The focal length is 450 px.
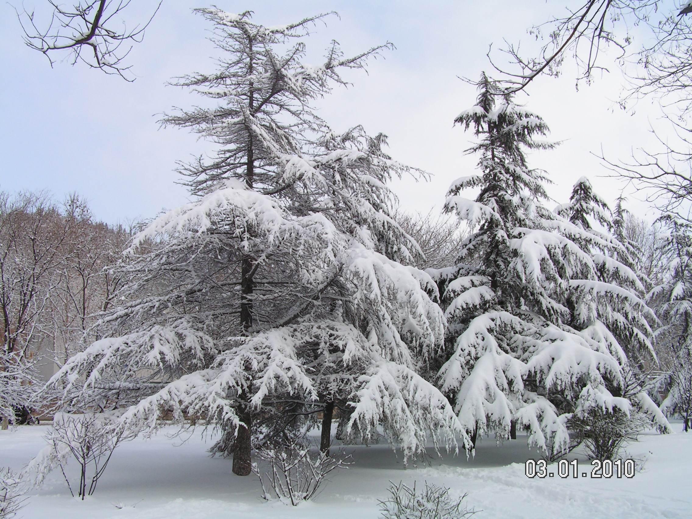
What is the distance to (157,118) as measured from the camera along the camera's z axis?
9.30 meters

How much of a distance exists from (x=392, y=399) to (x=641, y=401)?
779 centimetres

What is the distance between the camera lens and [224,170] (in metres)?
10.3

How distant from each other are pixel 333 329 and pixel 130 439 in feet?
12.5

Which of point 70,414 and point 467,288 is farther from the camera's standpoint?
point 467,288

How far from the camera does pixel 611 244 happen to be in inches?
472

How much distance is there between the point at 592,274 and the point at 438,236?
37.1ft

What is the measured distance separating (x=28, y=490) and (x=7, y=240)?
15165 millimetres

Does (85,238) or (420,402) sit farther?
(85,238)

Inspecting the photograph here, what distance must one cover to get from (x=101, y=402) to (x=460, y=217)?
340 inches

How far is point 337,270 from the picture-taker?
7.74 m

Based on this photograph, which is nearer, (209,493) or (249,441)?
(209,493)

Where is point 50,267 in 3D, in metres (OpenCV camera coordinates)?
(-11.11, 0.30, 16.80)

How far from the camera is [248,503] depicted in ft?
22.0

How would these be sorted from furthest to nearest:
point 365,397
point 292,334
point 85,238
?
point 85,238, point 292,334, point 365,397

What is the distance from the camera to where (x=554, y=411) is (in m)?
9.38

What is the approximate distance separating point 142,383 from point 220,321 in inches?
81.1

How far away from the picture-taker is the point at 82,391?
7289 millimetres

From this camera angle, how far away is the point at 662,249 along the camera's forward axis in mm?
20609

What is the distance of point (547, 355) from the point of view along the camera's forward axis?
9.64 meters

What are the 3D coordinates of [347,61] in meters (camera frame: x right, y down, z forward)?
(0.03, -4.12, 9.30)

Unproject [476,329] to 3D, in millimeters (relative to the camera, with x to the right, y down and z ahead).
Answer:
(2927, 1571, 10008)

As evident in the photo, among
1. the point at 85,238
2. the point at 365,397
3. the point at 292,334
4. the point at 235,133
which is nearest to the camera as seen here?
the point at 365,397
